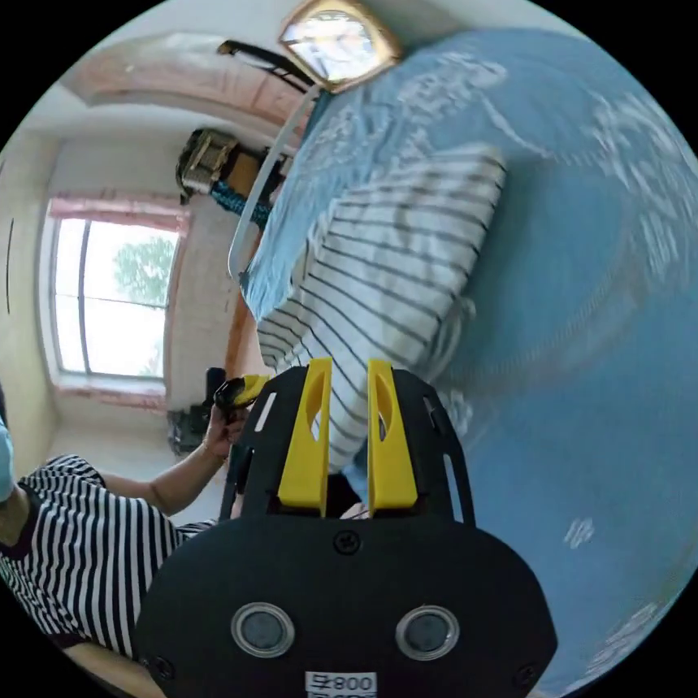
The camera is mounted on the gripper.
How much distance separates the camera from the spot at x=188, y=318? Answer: 3.07 m.
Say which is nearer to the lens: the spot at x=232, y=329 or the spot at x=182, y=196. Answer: The spot at x=182, y=196.
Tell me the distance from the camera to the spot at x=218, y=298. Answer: 3.19 m.
